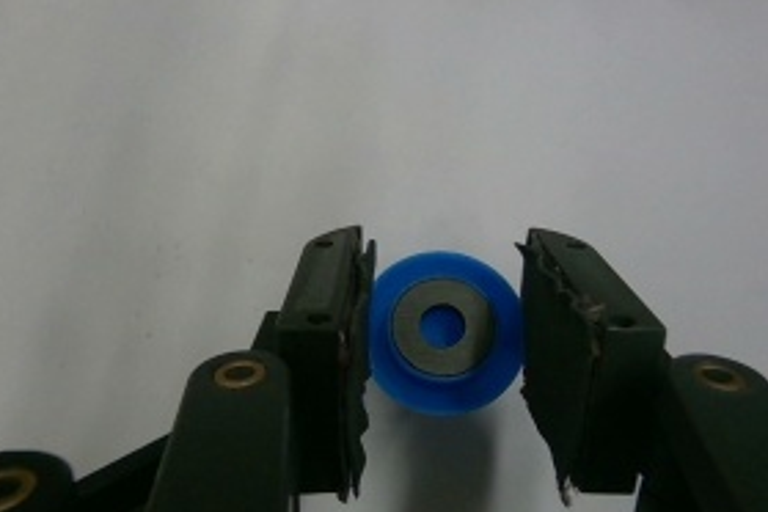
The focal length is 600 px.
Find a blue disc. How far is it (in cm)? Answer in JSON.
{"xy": [439, 395], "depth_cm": 8.8}
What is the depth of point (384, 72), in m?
0.163
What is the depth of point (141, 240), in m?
0.140
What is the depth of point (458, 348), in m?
0.087
